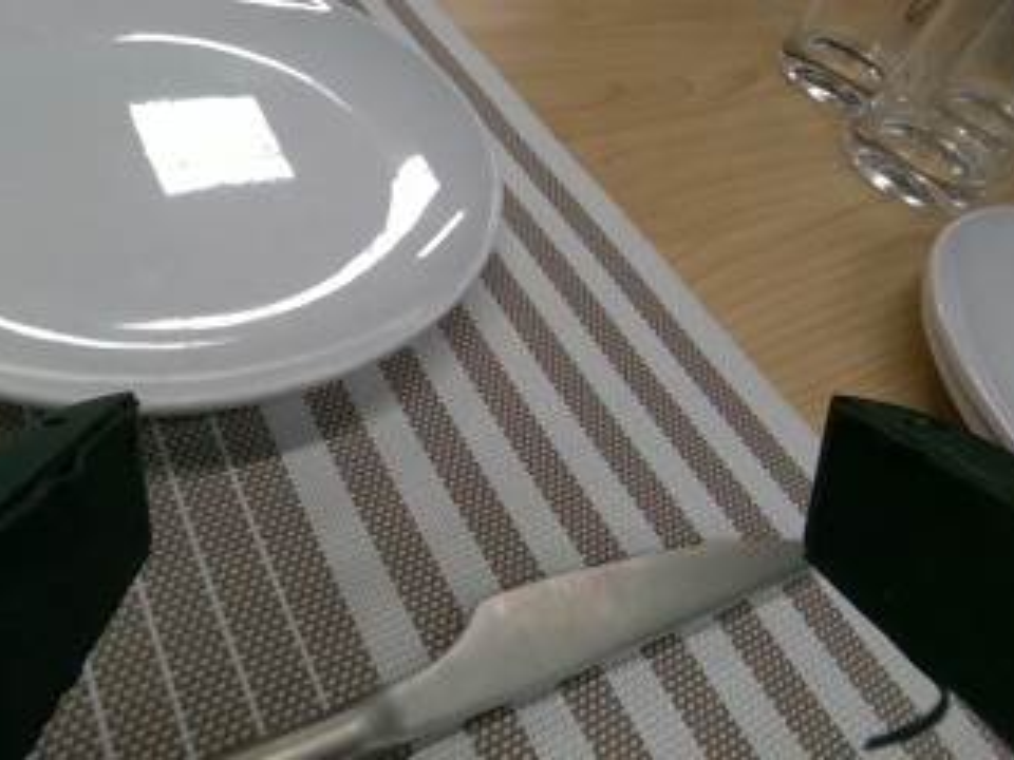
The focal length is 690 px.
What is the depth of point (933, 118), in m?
0.280
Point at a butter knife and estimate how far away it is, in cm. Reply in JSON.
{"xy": [537, 644], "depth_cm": 14.5}
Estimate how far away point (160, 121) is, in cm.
22.0
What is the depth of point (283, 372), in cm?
15.6
